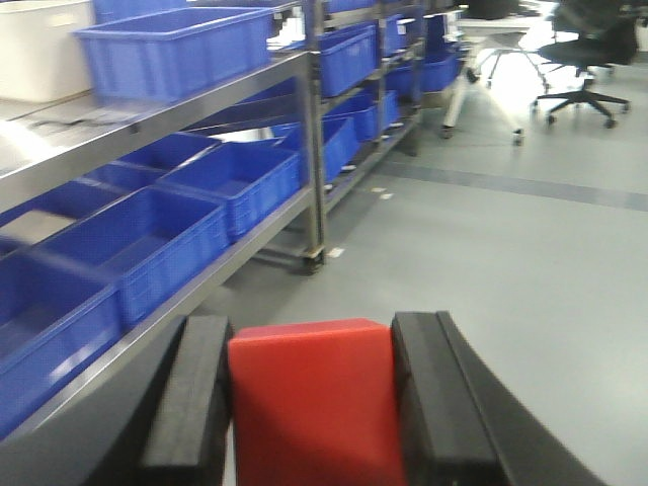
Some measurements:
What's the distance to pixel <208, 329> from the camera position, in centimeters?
10.3cm
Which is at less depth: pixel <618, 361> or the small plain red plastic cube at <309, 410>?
the small plain red plastic cube at <309, 410>
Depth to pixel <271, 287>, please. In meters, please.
1.982m
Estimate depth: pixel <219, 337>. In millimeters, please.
100mm
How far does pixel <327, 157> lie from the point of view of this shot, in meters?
2.181m
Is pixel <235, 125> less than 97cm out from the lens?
no
